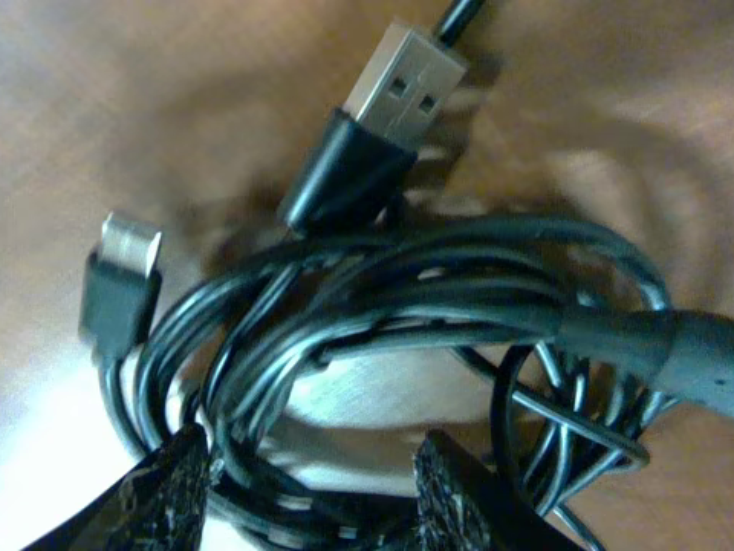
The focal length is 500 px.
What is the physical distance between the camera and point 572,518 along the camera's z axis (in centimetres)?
14.7

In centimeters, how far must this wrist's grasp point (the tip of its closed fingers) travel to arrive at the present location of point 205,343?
3.1

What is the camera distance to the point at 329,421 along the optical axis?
4.78 inches

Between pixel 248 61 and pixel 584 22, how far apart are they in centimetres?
4.8

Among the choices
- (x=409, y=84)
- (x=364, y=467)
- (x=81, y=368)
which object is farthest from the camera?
(x=364, y=467)

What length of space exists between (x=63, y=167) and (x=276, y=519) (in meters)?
0.088

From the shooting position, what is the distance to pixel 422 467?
9.8cm

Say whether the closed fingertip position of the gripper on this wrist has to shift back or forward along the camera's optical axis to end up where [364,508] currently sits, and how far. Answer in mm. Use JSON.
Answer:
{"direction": "forward", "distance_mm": 33}

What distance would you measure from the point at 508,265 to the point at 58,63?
7.6 centimetres

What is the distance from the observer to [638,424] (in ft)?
0.370

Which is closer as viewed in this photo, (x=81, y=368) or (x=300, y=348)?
(x=300, y=348)

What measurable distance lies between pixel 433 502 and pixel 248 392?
38 mm

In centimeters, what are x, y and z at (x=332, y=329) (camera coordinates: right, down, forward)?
(-0.6, 0.9, 8.1)

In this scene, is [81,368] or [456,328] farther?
[81,368]

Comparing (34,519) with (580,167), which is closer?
(580,167)

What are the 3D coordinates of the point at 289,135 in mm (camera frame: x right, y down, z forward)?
(-13, -22, 79)

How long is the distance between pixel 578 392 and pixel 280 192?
71 millimetres

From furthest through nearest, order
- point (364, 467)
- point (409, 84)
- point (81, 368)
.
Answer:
1. point (364, 467)
2. point (81, 368)
3. point (409, 84)

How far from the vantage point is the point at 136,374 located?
3.50 inches

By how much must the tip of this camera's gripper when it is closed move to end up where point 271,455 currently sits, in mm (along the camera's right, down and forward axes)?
(-16, 13, 33)

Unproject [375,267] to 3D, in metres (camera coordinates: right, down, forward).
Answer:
(0.001, -0.001, 0.080)

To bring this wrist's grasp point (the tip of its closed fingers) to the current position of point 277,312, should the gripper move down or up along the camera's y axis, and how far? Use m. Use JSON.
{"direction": "up", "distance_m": 0.027}

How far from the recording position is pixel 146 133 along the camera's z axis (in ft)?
0.252

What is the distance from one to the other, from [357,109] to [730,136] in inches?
2.45

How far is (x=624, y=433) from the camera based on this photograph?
11.1cm

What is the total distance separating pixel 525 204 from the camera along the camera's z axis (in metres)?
0.090

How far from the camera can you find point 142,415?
0.307 ft
